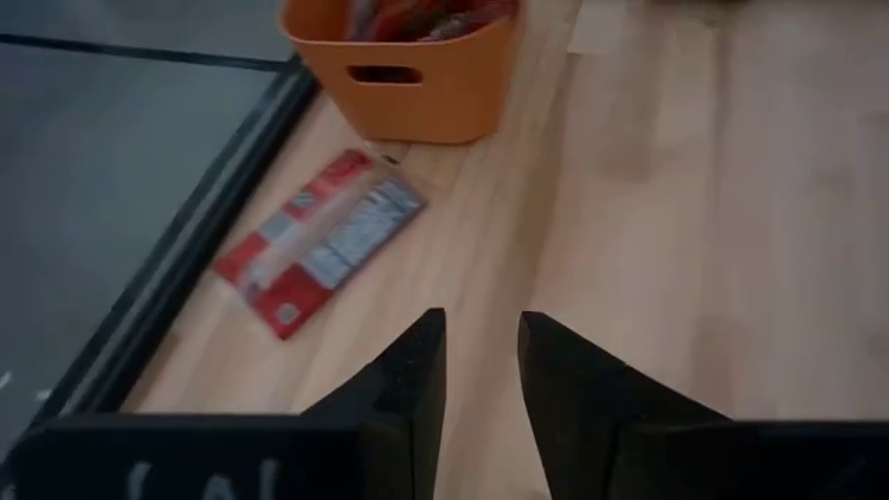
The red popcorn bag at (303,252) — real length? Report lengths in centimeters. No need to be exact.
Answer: It comes to about 16cm.
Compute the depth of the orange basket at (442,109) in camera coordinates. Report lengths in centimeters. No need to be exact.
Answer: About 37cm from the camera.
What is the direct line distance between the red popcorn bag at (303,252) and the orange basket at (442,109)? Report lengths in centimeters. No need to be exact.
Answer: Around 16cm, point to point.
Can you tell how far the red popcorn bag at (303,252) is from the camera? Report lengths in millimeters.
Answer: 363mm.
